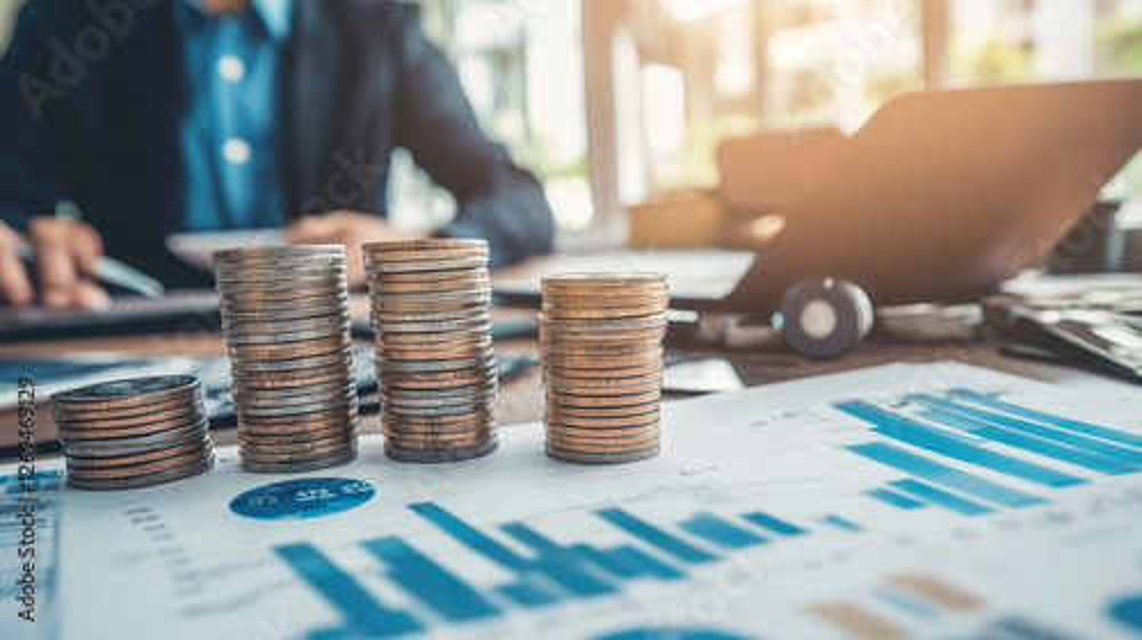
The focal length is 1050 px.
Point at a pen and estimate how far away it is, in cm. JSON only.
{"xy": [103, 264], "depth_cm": 69.1}
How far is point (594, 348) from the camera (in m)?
0.293
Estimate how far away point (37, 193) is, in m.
0.820
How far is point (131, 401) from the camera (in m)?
0.288
